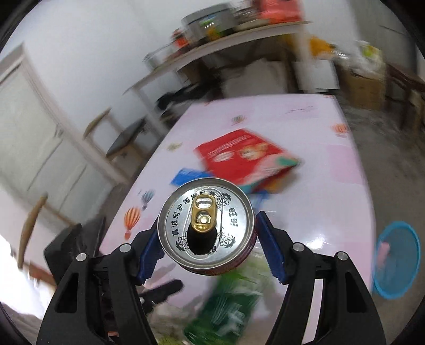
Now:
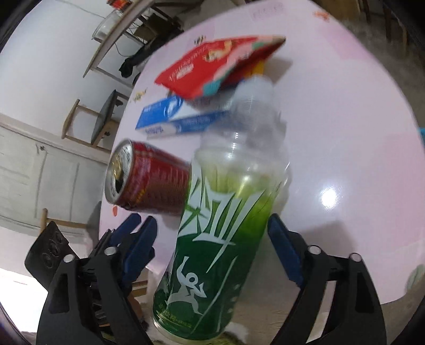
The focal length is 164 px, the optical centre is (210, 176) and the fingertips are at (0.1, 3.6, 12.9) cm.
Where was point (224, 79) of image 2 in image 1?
[254, 187]
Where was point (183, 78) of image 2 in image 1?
[220, 162]
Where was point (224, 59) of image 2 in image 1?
[255, 164]
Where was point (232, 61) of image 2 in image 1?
[262, 174]
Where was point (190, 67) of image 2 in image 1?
[227, 154]
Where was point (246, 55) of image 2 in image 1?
[273, 172]
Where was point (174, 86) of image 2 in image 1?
[212, 166]
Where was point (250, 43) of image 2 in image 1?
[278, 156]
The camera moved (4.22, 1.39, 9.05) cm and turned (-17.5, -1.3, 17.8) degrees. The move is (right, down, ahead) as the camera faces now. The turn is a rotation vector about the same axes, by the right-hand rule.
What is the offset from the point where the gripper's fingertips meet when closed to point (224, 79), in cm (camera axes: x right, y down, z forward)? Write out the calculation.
In image 1: (254, 187)
Lens distortion: too large to triangulate
Depth: about 13.3 cm
Right of the camera: about 1.3 cm
Down from the camera: about -9.0 cm
From the fingertips = (right, down, depth) - fingertips = (1.3, -9.0, 13.3) - (0.1, 3.6, 12.9) = (1.2, -12.6, 0.4) cm
Between the fingers? no
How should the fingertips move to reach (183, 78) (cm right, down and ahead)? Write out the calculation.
In image 1: (220, 162)
Lens distortion: too large to triangulate
Depth: about 19.1 cm
Right of the camera: about -3.7 cm
Down from the camera: about -13.2 cm
From the fingertips = (right, down, depth) - fingertips = (-3.7, -13.2, 19.1) - (0.1, 3.6, 12.9) = (-3.8, -16.8, 6.2) cm
Between the fingers? no
